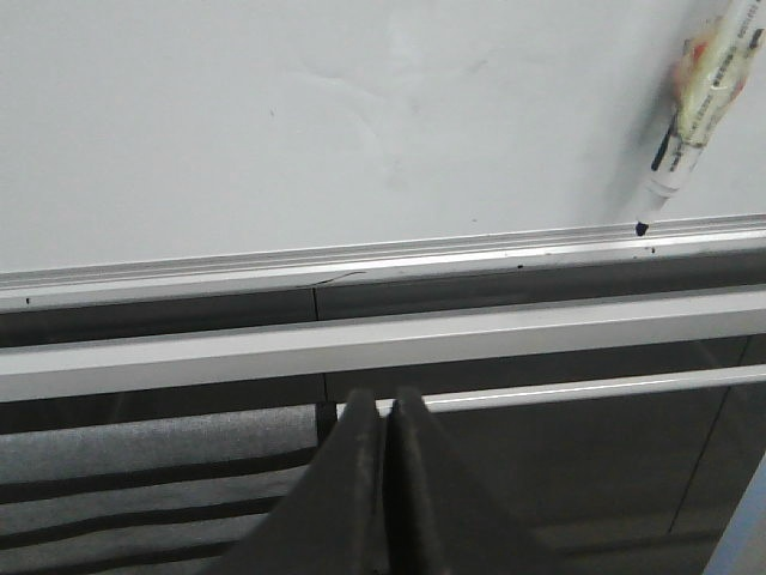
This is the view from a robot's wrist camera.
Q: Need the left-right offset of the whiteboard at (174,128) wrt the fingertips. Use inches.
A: left by 3.1 inches
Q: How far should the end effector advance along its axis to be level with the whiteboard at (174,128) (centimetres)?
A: ~13.8 centimetres
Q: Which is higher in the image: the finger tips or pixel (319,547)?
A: the finger tips
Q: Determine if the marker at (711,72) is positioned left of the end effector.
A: no
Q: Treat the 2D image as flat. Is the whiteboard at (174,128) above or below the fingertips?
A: above
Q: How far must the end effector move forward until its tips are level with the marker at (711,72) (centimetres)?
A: ~13.0 centimetres
